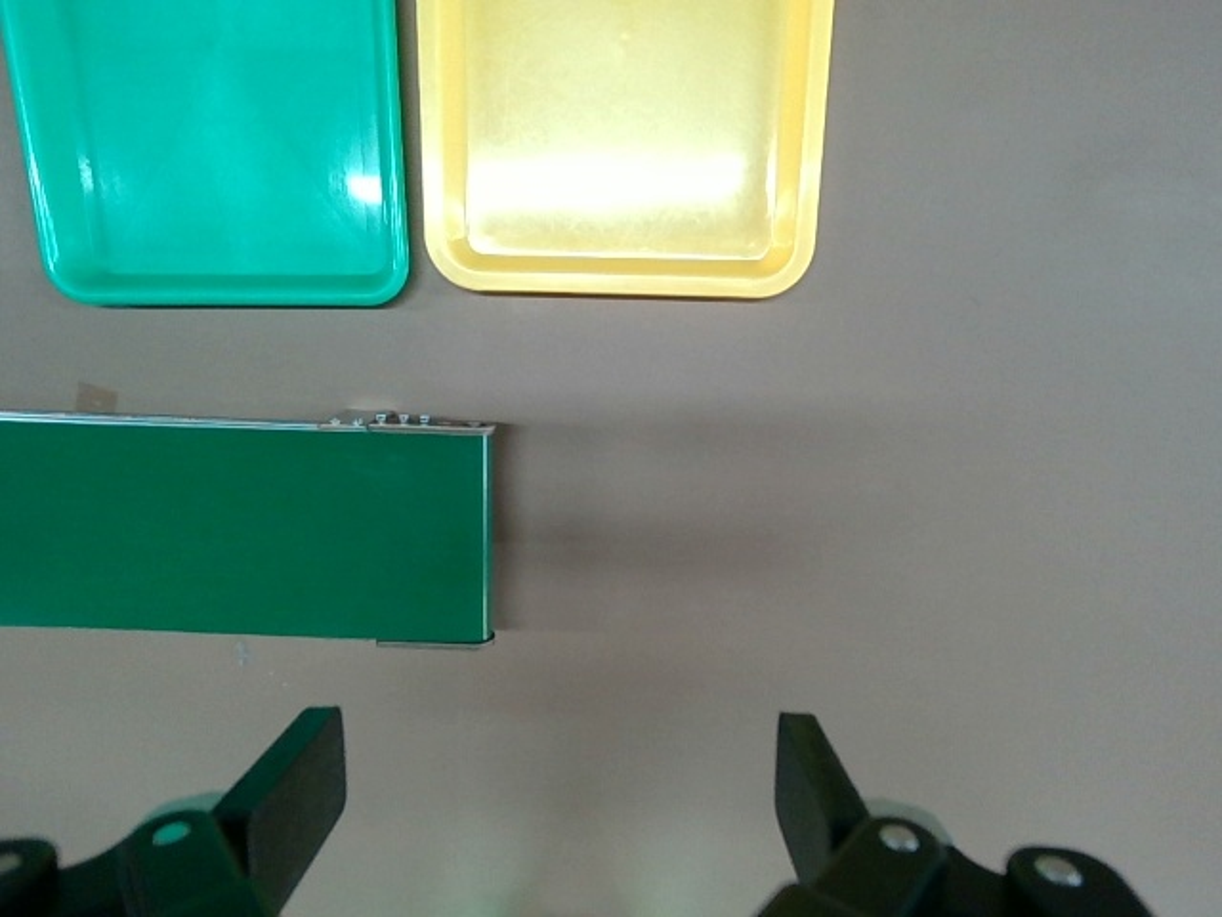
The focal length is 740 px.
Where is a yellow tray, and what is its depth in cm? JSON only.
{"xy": [621, 144], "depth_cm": 51.1}
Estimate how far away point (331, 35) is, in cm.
49.4
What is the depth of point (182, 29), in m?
0.494
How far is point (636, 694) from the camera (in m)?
0.604
